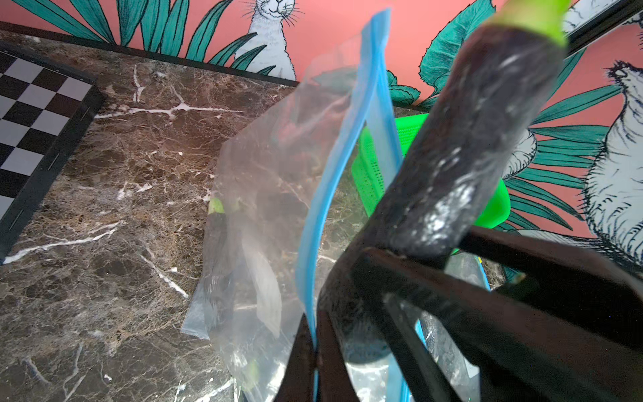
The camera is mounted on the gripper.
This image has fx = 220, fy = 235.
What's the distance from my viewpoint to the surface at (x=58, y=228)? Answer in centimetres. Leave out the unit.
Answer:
29.1
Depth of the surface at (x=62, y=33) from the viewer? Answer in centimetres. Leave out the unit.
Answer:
38.0
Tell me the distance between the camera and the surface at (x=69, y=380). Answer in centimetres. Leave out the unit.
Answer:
25.8
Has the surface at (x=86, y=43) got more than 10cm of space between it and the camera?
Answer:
Yes
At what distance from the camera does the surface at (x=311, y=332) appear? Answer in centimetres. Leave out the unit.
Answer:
8.0
